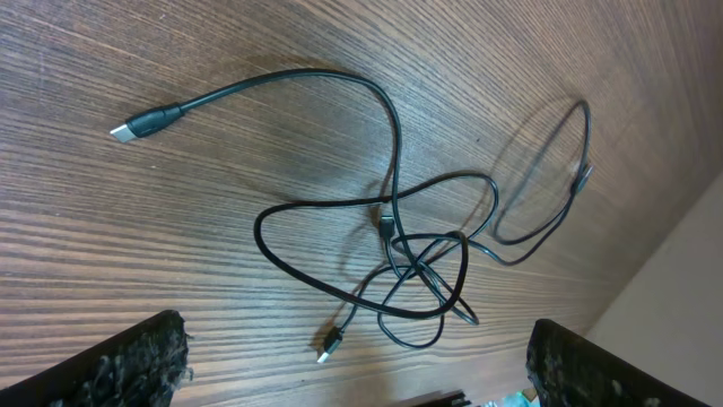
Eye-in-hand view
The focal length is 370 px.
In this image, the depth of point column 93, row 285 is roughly 7.0 inches.
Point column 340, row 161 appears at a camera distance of 8.5 inches.
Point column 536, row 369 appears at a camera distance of 3.6 inches.
